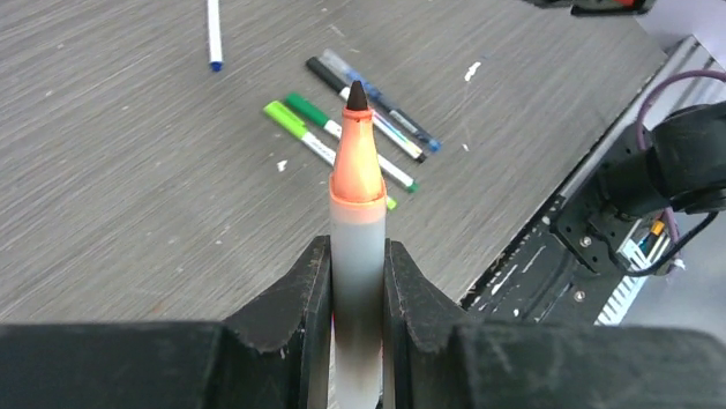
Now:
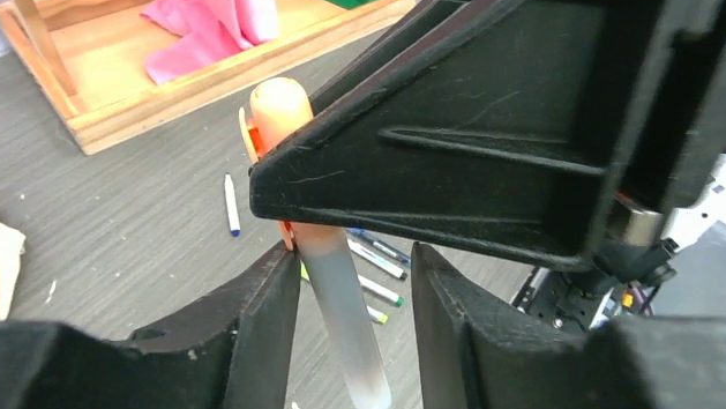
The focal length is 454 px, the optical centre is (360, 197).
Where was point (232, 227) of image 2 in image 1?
[213, 57]
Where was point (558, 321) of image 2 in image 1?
[586, 240]
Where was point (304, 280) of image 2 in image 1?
[299, 142]
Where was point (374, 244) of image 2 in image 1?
[391, 113]
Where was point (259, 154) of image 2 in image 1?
moved
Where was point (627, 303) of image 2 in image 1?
[656, 230]
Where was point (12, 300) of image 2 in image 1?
out of view
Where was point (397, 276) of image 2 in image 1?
[414, 157]
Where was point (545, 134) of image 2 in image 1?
out of view
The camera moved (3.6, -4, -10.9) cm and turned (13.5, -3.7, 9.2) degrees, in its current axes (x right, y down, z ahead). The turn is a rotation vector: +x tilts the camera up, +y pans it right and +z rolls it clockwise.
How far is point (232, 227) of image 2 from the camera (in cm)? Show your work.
In image 1: (213, 57)
Lens distortion: small
Without the rotation = (213, 57) rotated by (-13.5, 3.7, -9.2) degrees = (239, 191)
Shift in y = 191 - 227 = -36 px
Pixels from centre = 191 - 197 = -6 px
Depth = (focal length · move down - pixels from centre · move ahead) / shift = (454 · (-4) - (-6) · (-10.9)) / (-36) = (-1816 - 65.4) / (-36) = -1881.4 / (-36) = 52.3 cm
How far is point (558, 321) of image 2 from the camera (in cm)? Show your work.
In image 1: (586, 240)
Lens distortion: small
Without the rotation = (586, 240) rotated by (-13.5, 3.7, -9.2) degrees = (648, 313)
Shift in x = 648 - 558 = 90 px
Pixels from centre = 648 - 360 = 288 px
Depth = (focal length · move right - pixels from centre · move ahead) / shift = (454 · 3.6 - 288 · (-10.9)) / 90 = (1634.4 - (-3139.2)) / 90 = 4773.6 / 90 = 53.0 cm
